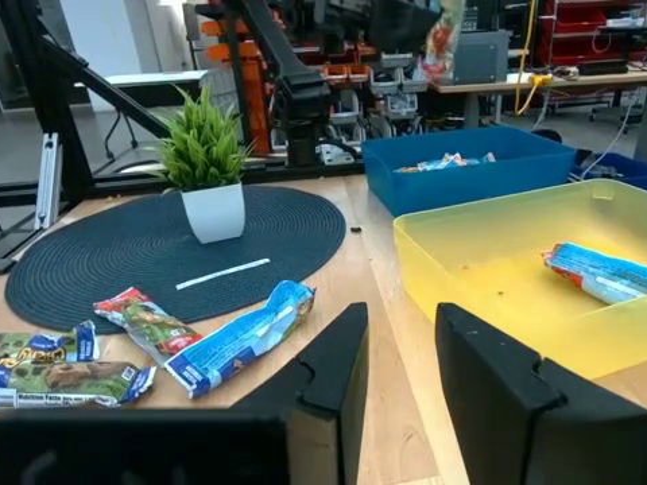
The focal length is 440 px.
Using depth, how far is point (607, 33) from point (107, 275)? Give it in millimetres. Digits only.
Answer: 4427
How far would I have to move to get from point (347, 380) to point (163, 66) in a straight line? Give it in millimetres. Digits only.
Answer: 5773
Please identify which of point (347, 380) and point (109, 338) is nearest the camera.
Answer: point (347, 380)
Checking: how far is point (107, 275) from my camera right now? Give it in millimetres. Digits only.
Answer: 472
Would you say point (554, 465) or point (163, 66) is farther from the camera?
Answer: point (163, 66)
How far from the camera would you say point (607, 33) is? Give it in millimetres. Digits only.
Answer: 3507
